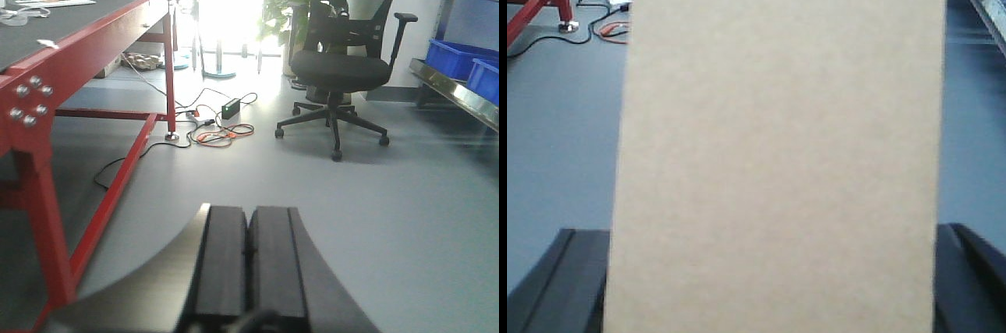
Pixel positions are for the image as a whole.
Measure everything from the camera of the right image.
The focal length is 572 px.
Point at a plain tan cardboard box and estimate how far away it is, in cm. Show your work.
Pixel: (778, 128)
Edge pixels: (622, 119), (940, 134)
Size in the image = √((940 − 622)² + (134 − 119)²) = 318 px
Actual size ≈ 4.4 cm
Distance = focal length × actual size ÷ size in the image = 572 × 4.4 ÷ 318 = 7.9 cm
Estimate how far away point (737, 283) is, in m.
0.078
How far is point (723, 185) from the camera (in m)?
0.079
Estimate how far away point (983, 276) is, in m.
0.089
